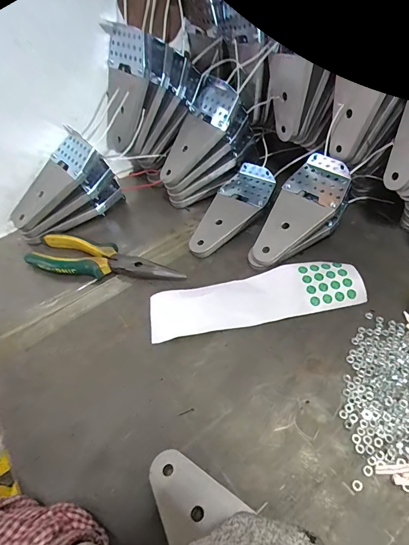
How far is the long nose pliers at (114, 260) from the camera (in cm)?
39.6
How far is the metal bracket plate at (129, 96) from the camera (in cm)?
41.5
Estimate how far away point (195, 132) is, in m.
0.424
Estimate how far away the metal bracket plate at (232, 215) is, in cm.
42.4
